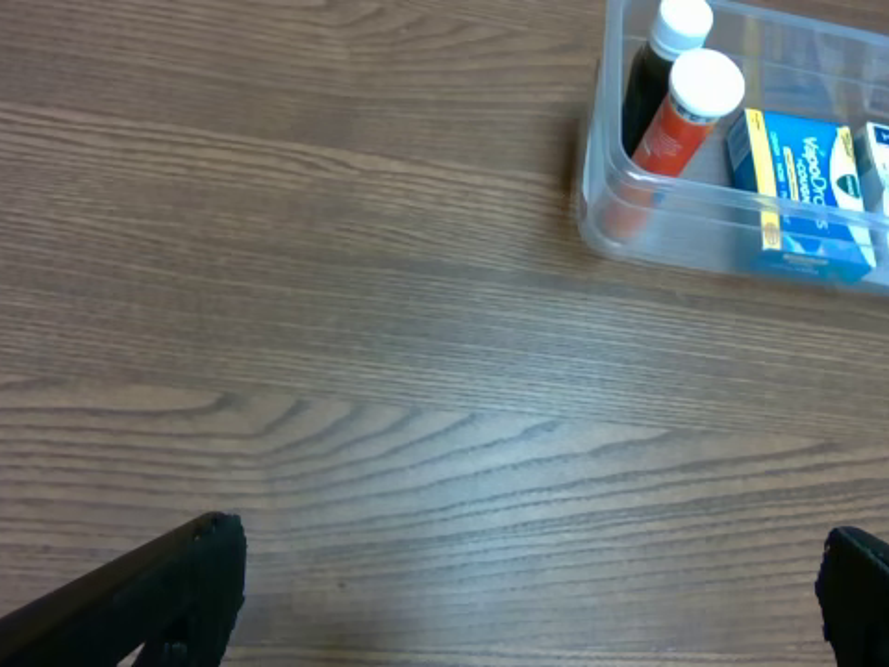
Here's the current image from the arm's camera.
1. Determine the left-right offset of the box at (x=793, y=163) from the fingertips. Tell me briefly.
Estimate: 17.4 cm right.
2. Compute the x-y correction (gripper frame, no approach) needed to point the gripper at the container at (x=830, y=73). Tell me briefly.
Move the gripper 19.3 cm right and 5.4 cm up.
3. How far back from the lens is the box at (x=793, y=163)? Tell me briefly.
Depth: 39.7 cm.
